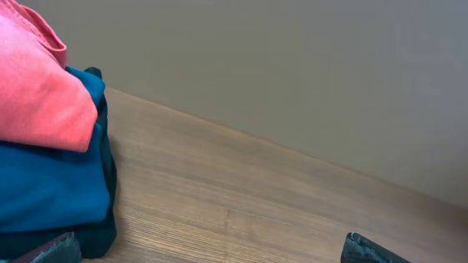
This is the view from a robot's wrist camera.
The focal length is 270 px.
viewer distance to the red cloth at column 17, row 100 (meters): 0.17
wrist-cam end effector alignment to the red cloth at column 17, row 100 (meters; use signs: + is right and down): [-0.13, -0.02]
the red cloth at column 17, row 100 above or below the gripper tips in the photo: above
